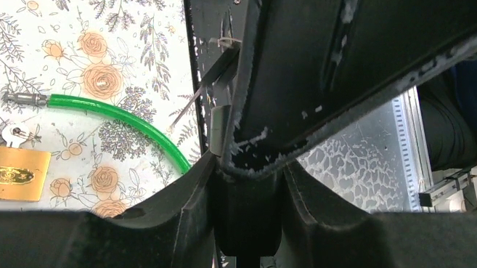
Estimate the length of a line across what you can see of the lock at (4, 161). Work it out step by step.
True span ≈ 6.4 cm
Opposite edges: (2, 199), (6, 127)
Apparent span = √((6 - 2)² + (199 - 127)²) = 72 px
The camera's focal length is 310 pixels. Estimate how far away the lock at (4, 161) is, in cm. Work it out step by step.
Depth = focal length · true span / apparent span = 310 · 6.4 / 72 = 27.6 cm
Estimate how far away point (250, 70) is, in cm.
8.3
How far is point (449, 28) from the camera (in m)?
0.066
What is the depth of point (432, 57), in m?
0.068
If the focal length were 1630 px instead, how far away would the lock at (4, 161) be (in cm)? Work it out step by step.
Depth = focal length · true span / apparent span = 1630 · 6.4 / 72 = 144.9 cm
